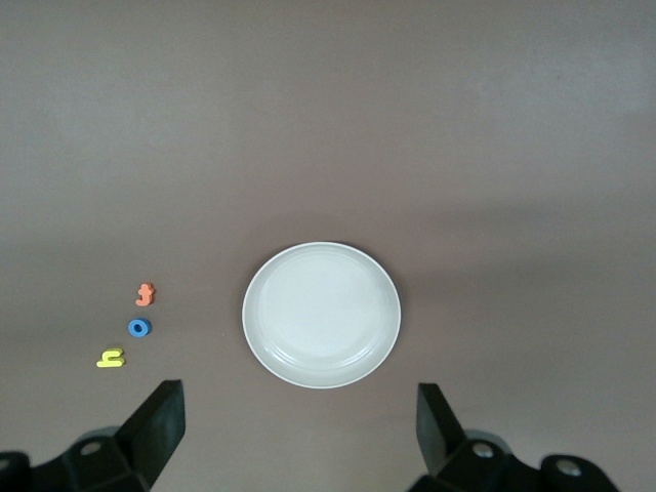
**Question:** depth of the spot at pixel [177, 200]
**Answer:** Approx. 19.0 inches.

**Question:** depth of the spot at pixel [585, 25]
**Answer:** Approx. 17.3 inches.

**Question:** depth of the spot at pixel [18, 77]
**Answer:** Approx. 17.6 inches.

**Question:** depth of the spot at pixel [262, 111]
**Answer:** Approx. 18.1 inches.

